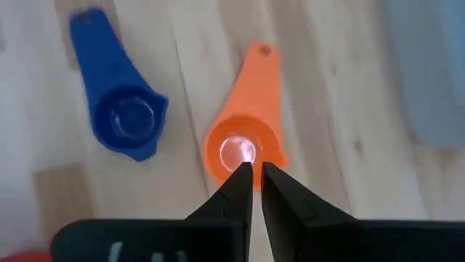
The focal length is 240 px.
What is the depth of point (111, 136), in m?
0.180
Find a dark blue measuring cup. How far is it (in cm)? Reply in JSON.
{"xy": [128, 108], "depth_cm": 18.8}
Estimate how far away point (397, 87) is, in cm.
23.0
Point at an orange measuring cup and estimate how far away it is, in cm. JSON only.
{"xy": [243, 139], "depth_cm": 19.0}
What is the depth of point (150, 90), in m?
0.181
